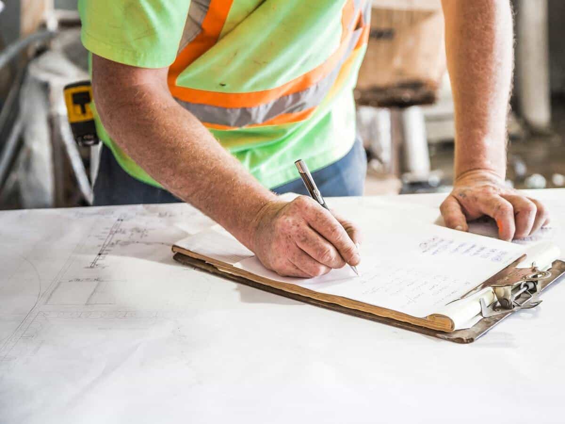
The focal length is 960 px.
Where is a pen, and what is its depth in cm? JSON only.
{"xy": [313, 189], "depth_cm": 95.3}
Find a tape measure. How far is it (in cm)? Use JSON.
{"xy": [81, 112], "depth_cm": 123.4}
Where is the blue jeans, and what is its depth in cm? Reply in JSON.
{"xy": [148, 194], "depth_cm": 124.5}
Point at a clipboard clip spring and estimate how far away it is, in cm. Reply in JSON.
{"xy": [516, 293], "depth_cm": 84.8}
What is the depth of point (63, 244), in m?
1.026
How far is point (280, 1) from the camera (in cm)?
102.3
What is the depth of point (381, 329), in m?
0.823
